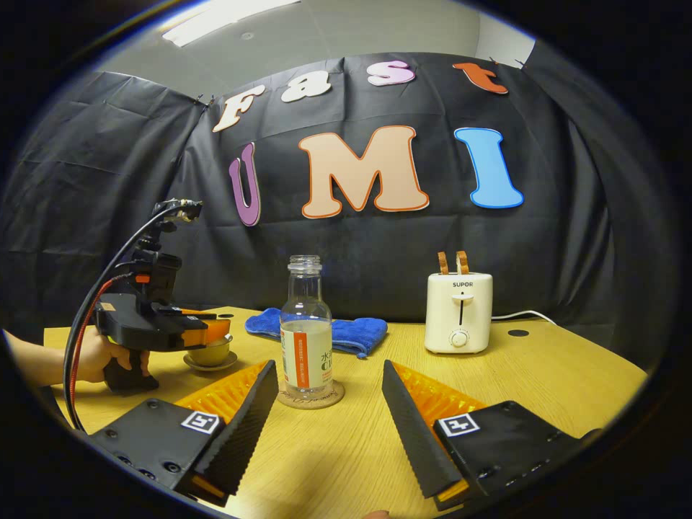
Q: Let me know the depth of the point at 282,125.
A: 70 centimetres
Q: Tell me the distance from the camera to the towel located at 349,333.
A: 44 centimetres
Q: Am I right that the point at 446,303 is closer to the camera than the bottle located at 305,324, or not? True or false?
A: false
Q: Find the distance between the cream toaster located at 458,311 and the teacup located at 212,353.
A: 43 centimetres
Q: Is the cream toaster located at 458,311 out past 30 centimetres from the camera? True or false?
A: true
